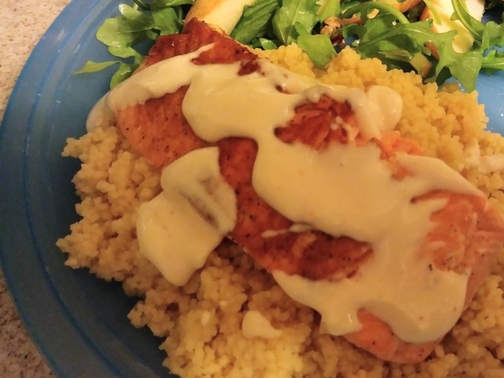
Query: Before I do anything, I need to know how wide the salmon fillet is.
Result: 2.3 inches.
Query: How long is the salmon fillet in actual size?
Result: 5.3 inches.
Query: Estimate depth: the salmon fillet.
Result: 9.8 inches.
